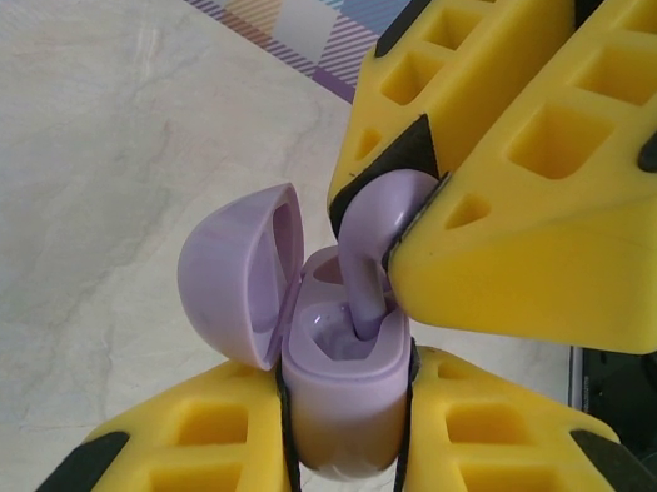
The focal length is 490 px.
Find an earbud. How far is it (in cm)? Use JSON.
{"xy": [371, 248], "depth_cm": 7.2}
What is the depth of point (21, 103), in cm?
43.4
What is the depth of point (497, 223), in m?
0.061
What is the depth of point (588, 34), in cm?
6.8
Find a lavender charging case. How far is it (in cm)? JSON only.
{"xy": [342, 386], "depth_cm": 6.5}
